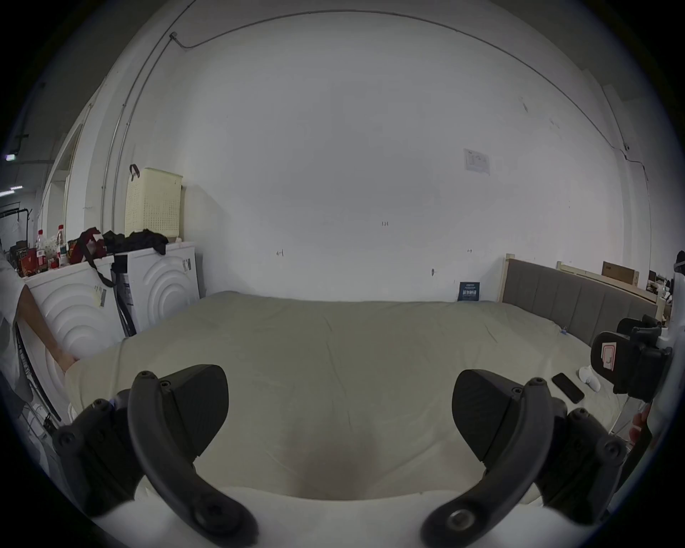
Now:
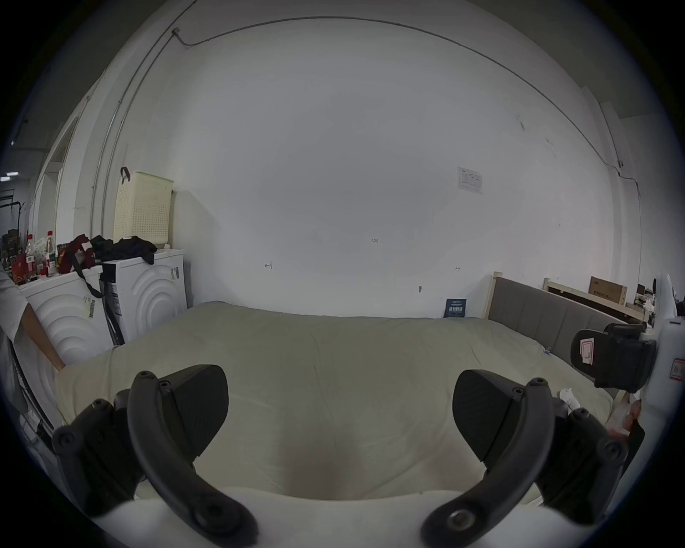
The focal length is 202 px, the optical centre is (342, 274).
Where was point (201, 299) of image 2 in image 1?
[214, 290]
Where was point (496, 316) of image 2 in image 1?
[511, 299]
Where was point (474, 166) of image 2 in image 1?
[480, 148]
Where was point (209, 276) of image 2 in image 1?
[221, 267]
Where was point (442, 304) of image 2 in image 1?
[456, 288]
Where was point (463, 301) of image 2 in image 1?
[477, 284]
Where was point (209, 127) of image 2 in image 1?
[216, 123]
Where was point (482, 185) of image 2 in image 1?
[489, 167]
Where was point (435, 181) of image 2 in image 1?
[442, 163]
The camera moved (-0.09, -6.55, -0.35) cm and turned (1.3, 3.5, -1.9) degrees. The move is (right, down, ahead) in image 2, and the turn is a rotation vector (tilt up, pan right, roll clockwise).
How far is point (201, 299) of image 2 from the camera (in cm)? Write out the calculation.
In image 1: (214, 290)
Lens distortion: too large to triangulate
Depth: about 123.7 cm
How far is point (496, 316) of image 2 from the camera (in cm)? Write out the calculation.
In image 1: (511, 299)
Lens distortion: too large to triangulate
Depth: about 112.4 cm
